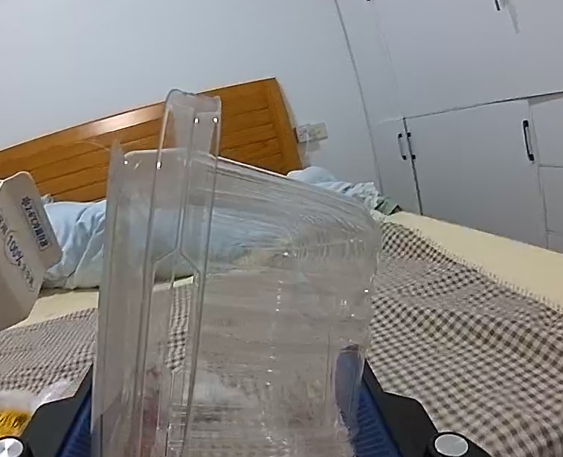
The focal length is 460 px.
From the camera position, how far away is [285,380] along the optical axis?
0.100 m

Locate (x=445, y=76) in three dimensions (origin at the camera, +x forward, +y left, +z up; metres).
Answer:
(1.663, -0.653, 0.593)

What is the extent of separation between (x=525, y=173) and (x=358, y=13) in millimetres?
1319

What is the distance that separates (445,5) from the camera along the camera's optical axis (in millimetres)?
1484

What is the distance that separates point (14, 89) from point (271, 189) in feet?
8.423

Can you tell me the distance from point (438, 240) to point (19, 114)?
2195mm

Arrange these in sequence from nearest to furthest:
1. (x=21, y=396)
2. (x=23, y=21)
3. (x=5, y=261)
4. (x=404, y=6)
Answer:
(x=5, y=261), (x=21, y=396), (x=404, y=6), (x=23, y=21)

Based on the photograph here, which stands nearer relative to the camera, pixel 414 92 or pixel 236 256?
pixel 236 256

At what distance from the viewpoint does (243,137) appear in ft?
7.622

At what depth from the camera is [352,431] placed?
4.17 inches

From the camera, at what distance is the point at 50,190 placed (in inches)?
84.39

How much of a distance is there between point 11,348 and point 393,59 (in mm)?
1944

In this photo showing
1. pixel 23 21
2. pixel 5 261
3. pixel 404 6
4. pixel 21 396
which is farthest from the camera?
pixel 23 21

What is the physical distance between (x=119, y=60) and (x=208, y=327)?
2.459 meters

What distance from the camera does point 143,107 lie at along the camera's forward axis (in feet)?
7.353

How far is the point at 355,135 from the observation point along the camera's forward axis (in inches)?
99.17

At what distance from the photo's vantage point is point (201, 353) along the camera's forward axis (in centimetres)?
9.3

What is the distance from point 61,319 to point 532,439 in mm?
1048

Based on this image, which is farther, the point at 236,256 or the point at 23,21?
the point at 23,21

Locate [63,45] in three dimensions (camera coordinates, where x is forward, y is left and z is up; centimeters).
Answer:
(214.2, 115.0, 100.5)

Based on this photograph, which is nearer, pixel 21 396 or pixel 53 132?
pixel 21 396

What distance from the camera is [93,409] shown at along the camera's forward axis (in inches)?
3.42

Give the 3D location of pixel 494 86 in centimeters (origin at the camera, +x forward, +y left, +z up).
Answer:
(139.3, -73.1, 48.0)
